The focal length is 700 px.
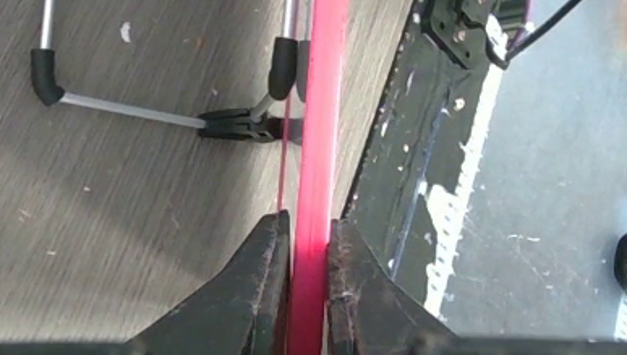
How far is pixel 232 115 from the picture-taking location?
0.399 meters

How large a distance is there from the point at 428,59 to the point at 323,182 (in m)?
0.435

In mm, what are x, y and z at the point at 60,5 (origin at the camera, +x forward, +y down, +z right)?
(331, -82, -121)

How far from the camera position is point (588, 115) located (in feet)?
2.470

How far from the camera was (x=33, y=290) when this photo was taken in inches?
12.73

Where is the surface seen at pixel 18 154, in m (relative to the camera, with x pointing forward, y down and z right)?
(0.318, -0.011, -0.134)

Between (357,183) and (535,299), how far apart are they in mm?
272

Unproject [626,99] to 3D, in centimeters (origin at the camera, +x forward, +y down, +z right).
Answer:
(82.9, -9.3, 37.2)

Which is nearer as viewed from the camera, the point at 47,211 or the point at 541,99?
the point at 47,211

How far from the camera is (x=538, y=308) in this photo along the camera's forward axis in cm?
66.6

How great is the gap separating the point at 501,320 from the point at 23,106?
0.447 metres

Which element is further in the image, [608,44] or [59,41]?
[608,44]

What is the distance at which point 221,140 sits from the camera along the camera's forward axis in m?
0.400

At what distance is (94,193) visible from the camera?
34.5 centimetres

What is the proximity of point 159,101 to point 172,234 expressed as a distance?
7.1 cm

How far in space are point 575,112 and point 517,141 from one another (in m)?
0.131

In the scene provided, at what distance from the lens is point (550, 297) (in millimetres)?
681

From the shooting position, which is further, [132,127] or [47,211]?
[132,127]

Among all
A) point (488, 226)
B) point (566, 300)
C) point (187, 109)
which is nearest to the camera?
point (187, 109)

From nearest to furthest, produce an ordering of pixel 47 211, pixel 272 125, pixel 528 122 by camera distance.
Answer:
pixel 47 211
pixel 272 125
pixel 528 122

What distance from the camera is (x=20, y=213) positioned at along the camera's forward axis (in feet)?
1.047

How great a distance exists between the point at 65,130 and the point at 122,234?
0.196 ft

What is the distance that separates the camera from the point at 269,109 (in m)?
0.417
